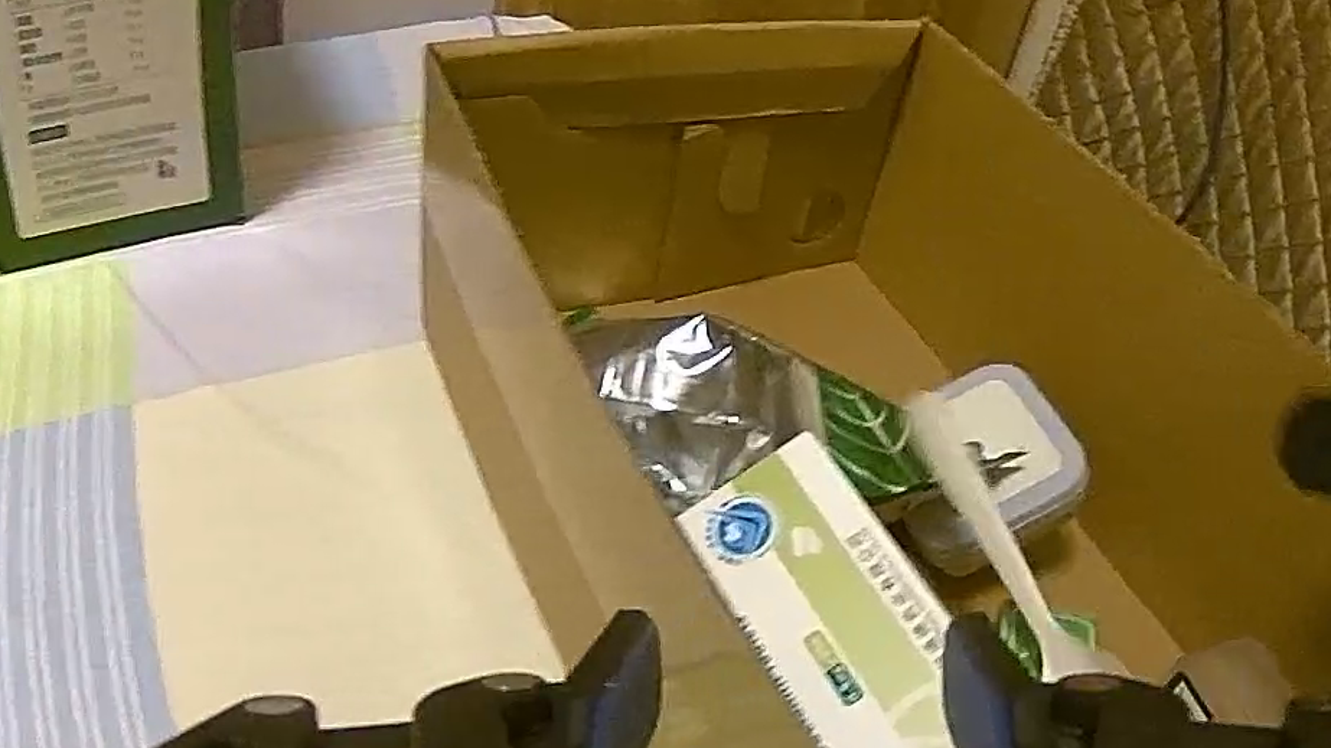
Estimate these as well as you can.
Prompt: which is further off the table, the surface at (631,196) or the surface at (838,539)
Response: It's the surface at (838,539).

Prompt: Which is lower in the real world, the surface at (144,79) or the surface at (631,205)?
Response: It's the surface at (631,205).

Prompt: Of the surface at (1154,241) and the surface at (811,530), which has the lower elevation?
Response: It's the surface at (811,530).

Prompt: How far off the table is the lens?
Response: The camera is at 29.4 cm.

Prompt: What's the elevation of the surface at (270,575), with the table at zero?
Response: Its height is 0.0 cm.

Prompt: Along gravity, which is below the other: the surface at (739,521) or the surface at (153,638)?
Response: It's the surface at (153,638).

